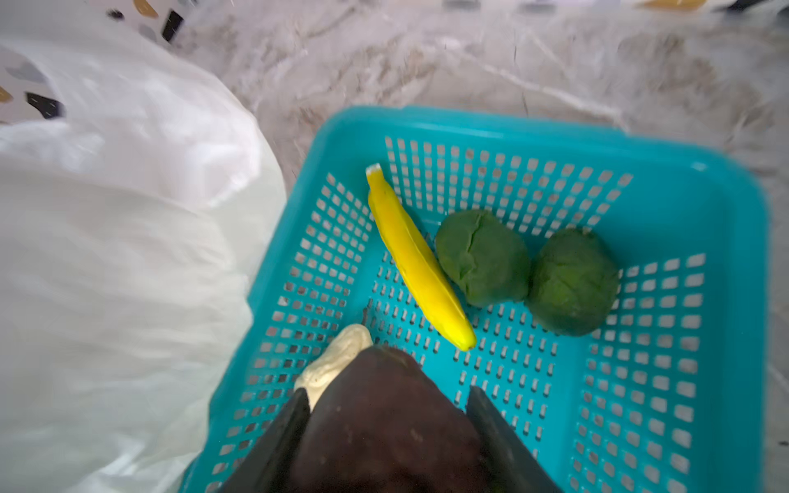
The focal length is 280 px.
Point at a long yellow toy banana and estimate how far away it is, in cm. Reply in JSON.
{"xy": [420, 271], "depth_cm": 24.0}
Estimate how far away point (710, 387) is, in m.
0.125
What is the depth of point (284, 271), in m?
0.198
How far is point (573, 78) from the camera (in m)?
0.290
